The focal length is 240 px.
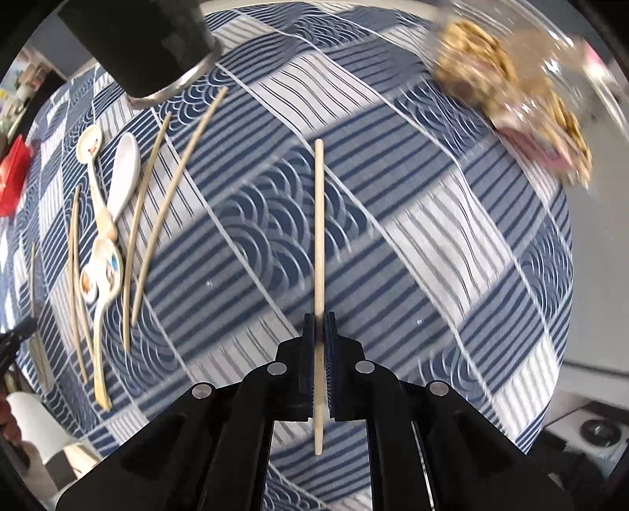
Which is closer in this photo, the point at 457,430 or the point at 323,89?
the point at 457,430

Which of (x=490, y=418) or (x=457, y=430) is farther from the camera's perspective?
(x=490, y=418)

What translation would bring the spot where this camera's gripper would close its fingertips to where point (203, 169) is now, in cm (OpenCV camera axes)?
(-6.8, -9.3, 0.0)

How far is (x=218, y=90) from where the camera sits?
13.8cm

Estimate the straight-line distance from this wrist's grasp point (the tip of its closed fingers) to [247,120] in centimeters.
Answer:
13.5

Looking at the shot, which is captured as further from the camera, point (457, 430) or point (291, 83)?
point (291, 83)

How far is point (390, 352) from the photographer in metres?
0.115

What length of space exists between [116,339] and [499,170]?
293 mm

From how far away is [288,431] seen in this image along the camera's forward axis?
11.1 centimetres

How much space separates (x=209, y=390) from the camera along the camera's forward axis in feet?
0.214

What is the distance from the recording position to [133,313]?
121mm

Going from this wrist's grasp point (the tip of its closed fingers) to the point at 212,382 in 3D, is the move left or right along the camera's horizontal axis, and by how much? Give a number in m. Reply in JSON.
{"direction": "left", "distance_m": 0.058}

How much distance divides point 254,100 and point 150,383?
200mm

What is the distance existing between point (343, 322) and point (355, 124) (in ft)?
0.379

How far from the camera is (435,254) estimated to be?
120 mm

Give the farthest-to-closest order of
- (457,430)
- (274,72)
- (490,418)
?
1. (274,72)
2. (490,418)
3. (457,430)

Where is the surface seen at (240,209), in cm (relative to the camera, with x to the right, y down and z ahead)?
(-4.0, -2.8, 12.6)

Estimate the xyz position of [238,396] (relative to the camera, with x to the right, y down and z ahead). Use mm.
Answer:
(-23, 41, 63)

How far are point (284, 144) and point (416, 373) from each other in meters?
0.149

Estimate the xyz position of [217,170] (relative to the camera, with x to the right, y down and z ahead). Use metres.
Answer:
(-0.057, -0.055, 0.129)

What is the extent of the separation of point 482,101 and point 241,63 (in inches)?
7.75

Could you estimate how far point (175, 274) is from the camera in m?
0.123

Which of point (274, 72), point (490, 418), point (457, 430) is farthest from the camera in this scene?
point (274, 72)

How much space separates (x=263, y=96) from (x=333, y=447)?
0.225 metres

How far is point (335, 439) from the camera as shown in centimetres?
10.9

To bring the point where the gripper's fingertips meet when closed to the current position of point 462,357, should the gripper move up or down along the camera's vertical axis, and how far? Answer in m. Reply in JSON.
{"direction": "down", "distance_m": 0.019}

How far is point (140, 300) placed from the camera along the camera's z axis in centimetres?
12.2
